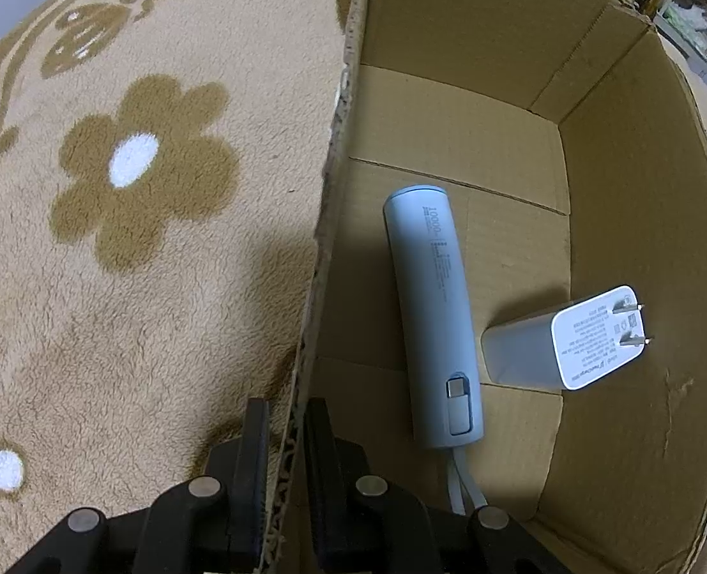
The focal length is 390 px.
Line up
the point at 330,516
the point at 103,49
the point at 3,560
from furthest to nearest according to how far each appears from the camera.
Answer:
the point at 103,49, the point at 3,560, the point at 330,516

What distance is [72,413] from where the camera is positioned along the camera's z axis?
14.7 centimetres

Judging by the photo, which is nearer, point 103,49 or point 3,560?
point 3,560

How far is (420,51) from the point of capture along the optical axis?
0.190 m

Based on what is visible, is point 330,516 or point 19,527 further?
point 19,527

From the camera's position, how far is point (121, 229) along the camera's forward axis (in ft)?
0.563

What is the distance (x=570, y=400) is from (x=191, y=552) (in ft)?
0.622

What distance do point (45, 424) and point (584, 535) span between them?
0.886ft

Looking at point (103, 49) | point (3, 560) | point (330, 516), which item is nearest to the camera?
point (330, 516)

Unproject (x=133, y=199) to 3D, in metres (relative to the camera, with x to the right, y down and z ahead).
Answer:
(-0.111, -0.047, 0.176)

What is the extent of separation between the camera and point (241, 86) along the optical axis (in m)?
0.199

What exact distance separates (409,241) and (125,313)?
0.133 m

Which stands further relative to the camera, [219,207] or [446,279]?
[219,207]

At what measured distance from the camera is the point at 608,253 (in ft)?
0.557

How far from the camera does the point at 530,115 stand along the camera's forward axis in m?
0.217

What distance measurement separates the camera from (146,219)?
17.4 centimetres

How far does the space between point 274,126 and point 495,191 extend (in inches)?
4.81

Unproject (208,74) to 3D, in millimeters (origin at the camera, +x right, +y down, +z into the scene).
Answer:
(-81, -129, 200)

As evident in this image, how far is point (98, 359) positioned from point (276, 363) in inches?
3.41

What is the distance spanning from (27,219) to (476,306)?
0.815 ft

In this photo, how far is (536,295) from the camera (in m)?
0.189

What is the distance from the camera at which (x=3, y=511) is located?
12.5cm

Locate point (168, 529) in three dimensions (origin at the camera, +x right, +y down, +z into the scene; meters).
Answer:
(-0.032, 0.045, 0.057)
